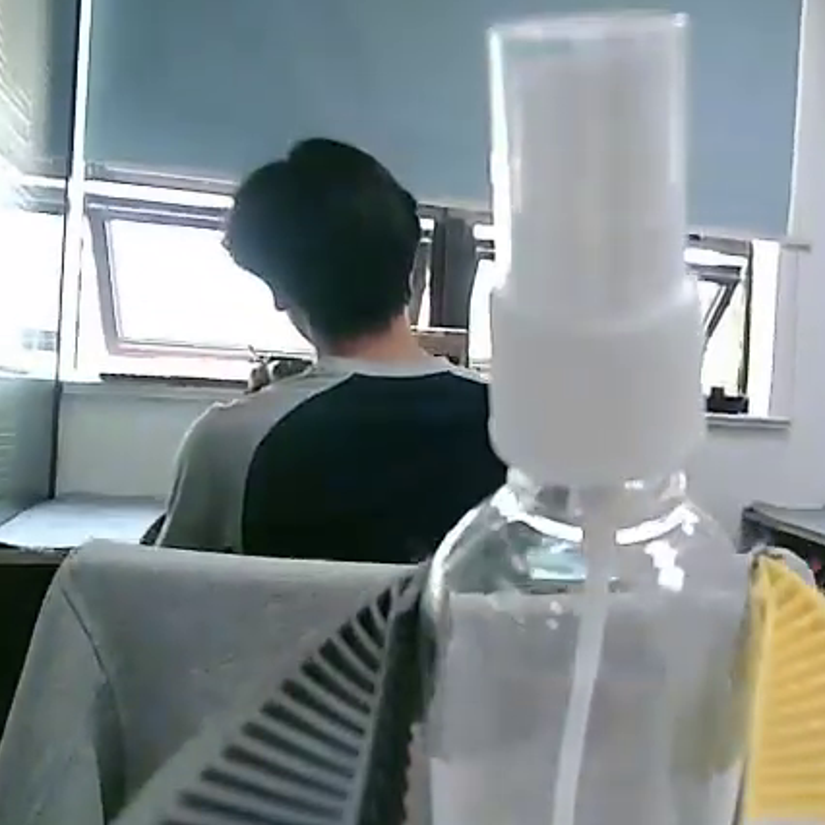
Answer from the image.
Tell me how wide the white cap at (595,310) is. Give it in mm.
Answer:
~20 millimetres
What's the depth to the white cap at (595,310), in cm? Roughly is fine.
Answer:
~9 centimetres
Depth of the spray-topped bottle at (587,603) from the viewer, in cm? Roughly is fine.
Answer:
~10 centimetres
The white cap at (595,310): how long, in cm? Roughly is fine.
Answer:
~5 centimetres
